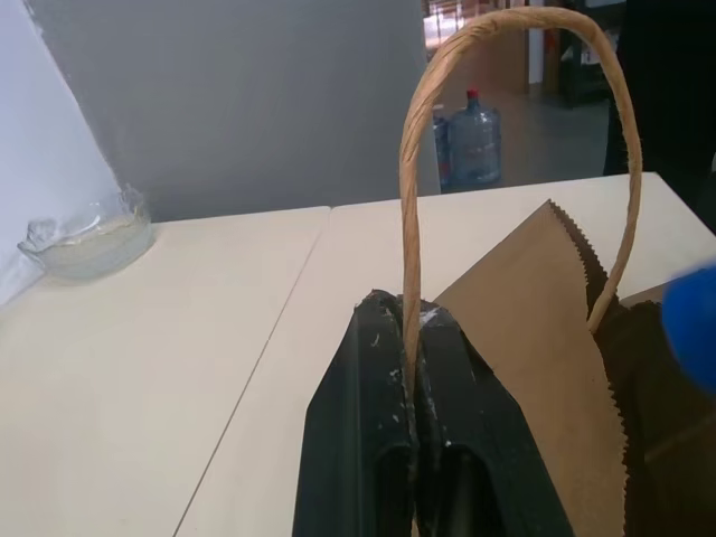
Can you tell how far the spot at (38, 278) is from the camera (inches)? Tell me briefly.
About 24.2 inches.

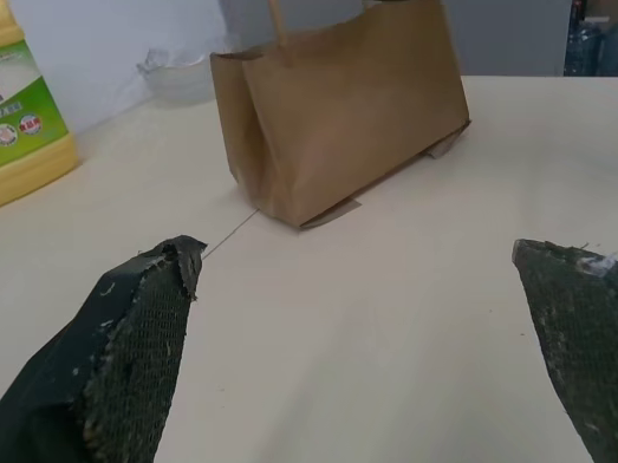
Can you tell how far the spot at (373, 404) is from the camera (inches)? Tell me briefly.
About 8.8 inches.

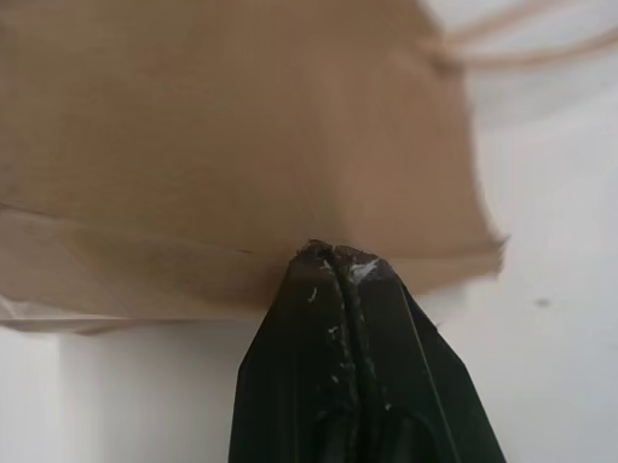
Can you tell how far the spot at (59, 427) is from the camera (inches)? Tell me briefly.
About 5.5 inches.

